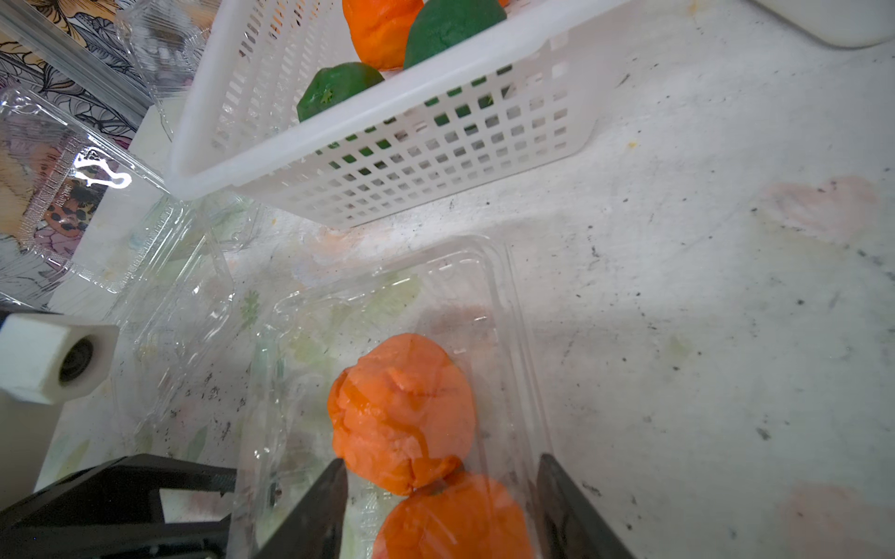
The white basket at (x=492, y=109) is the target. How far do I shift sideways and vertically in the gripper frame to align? Right: 23 mm, up: 93 mm.
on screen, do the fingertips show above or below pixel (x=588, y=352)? Below.
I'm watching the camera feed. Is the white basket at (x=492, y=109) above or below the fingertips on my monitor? Above.
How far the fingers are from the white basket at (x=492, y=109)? Approximately 140 mm.
